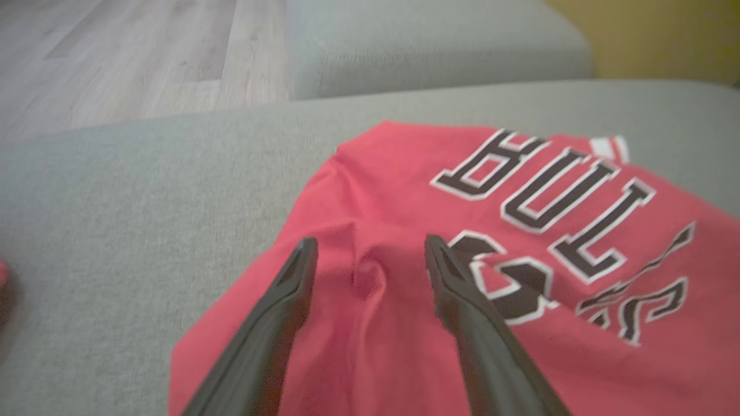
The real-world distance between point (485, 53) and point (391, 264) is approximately 0.497 m.
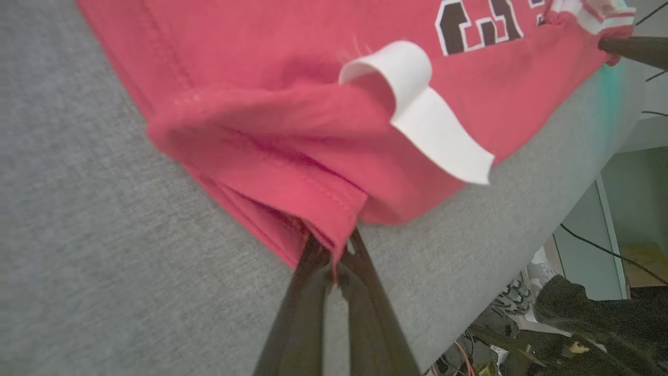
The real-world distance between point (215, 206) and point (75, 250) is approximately 0.041 m.
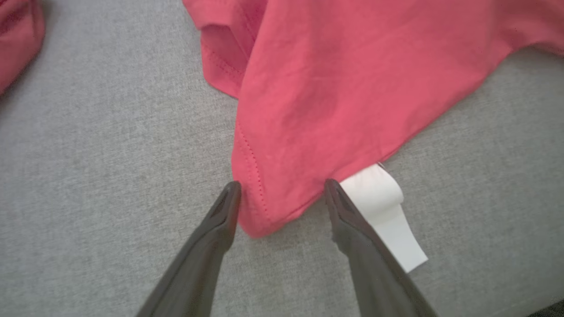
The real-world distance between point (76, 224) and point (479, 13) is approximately 0.251 m.
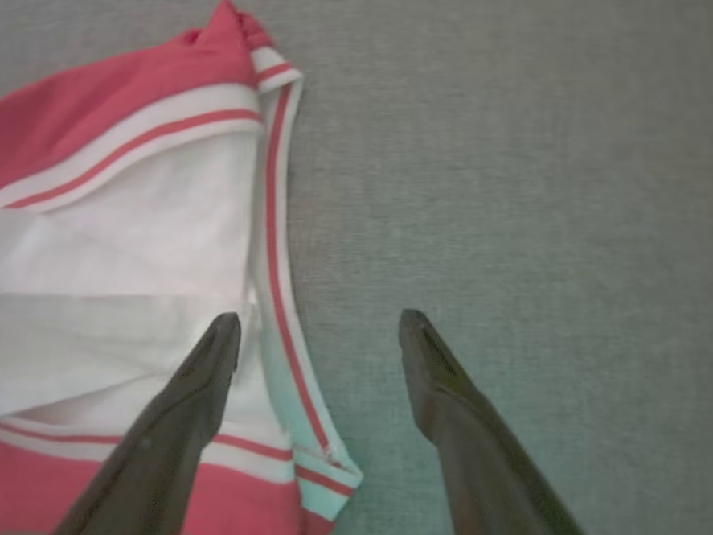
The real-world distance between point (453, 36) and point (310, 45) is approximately 0.058 m.
